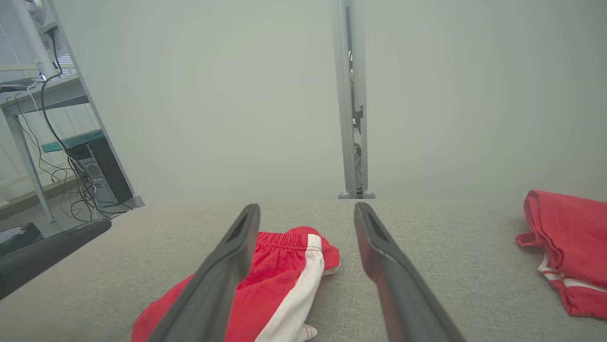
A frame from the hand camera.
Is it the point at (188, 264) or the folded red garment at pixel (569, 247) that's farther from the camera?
point at (188, 264)
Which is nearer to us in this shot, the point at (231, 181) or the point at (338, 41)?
point at (338, 41)
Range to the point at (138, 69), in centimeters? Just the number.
81.0
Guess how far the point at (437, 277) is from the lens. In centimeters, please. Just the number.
25.0
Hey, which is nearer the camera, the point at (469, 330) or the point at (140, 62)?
point at (469, 330)
